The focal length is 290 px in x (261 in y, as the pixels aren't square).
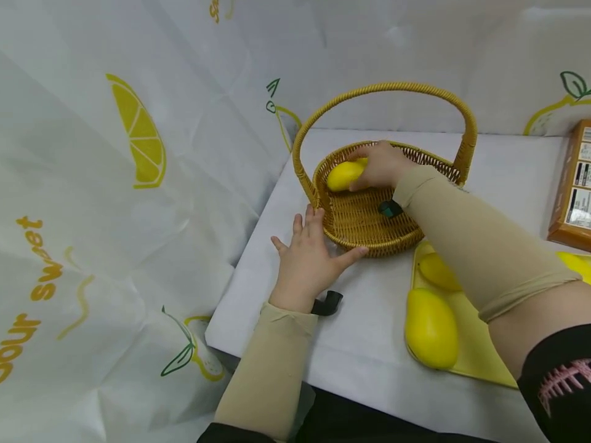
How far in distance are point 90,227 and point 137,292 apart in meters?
0.130

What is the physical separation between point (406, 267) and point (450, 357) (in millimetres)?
161

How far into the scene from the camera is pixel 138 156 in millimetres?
310

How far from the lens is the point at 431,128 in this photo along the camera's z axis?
0.625 metres

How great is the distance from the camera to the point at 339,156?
0.580m

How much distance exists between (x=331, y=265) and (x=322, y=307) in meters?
0.081

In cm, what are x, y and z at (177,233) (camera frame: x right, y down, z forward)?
(-15.8, 1.8, 39.1)

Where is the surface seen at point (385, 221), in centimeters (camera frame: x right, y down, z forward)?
(16.9, 0.0, 53.8)

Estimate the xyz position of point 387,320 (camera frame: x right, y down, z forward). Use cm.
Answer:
(14.7, 17.5, 45.6)

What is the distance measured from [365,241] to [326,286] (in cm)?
14.7

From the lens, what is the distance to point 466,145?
1.326 ft

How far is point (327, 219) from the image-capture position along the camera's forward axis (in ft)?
1.892

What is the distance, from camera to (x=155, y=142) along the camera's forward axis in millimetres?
337

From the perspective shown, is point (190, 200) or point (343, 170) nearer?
point (190, 200)

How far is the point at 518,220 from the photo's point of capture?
489 millimetres

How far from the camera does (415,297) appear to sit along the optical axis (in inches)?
16.66

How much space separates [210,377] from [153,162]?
399 millimetres

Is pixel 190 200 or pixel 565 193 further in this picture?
pixel 565 193

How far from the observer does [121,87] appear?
288 millimetres

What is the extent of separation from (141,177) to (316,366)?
39.0 centimetres
